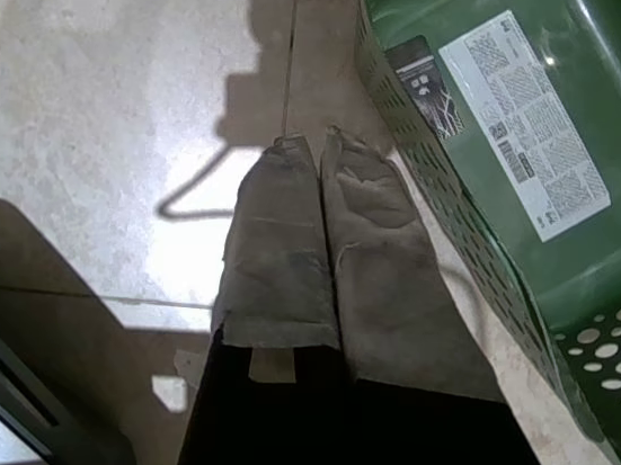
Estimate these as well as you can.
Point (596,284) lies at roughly 26 in from the camera.
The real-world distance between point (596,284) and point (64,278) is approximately 18 in.
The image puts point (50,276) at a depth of 25 in.
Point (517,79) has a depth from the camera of 25 in.
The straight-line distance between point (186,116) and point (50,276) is 7 in.
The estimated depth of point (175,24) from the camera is 24 in.
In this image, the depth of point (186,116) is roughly 25 in.
